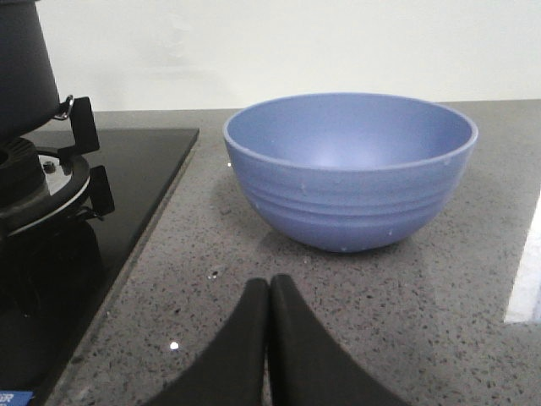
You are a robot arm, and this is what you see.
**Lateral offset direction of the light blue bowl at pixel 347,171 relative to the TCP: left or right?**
right

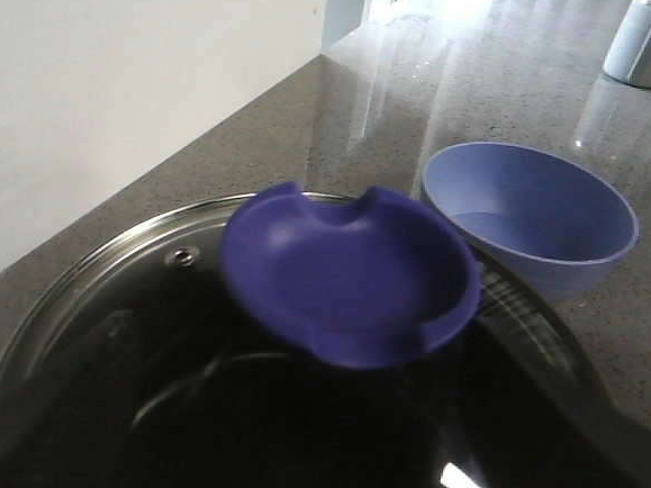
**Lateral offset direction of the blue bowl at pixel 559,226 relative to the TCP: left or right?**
right

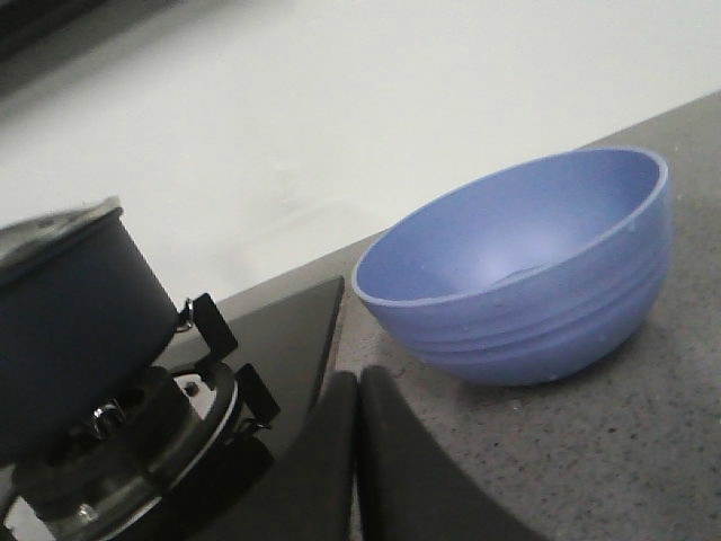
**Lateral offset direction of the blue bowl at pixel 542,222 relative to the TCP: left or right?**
right

